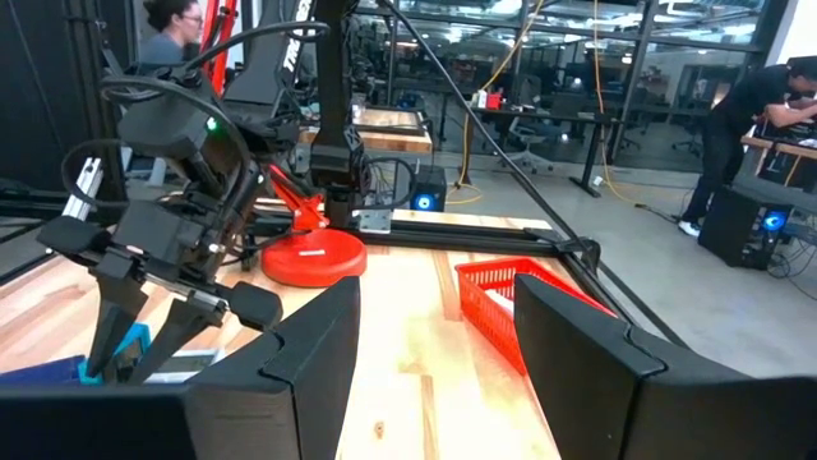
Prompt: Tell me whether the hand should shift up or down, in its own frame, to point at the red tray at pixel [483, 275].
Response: Down.

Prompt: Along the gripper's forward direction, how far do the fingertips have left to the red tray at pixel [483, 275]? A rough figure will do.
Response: 36 centimeters.

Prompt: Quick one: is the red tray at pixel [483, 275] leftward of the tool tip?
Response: No.

